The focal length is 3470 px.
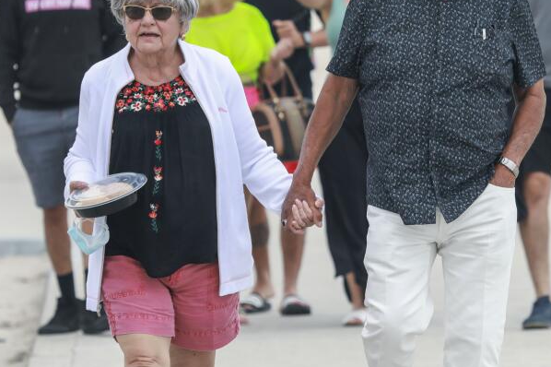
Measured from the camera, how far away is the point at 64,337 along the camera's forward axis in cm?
1566

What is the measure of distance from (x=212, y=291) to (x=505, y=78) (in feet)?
3.38

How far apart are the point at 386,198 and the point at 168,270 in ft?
2.22

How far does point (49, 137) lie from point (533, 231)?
87.4 inches

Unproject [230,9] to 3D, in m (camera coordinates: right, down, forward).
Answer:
(-0.20, -0.78, 15.52)

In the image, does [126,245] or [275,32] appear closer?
[126,245]

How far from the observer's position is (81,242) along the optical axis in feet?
31.1

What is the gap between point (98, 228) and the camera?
9.47m

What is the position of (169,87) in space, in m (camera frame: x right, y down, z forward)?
(-0.30, -0.27, 9.73)

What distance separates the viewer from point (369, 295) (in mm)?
9958

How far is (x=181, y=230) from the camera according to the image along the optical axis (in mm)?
9622

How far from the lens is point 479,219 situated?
984 centimetres

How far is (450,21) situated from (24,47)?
586 cm

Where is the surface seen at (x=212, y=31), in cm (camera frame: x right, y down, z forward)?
(-28, -67, 1545)

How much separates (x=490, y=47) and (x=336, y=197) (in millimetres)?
6148

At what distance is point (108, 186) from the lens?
30.4ft

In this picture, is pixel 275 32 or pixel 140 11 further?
pixel 275 32

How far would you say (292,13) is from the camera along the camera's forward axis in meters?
16.6

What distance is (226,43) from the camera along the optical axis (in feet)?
50.8

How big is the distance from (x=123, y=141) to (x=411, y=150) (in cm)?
82

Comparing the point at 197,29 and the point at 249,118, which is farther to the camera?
the point at 197,29
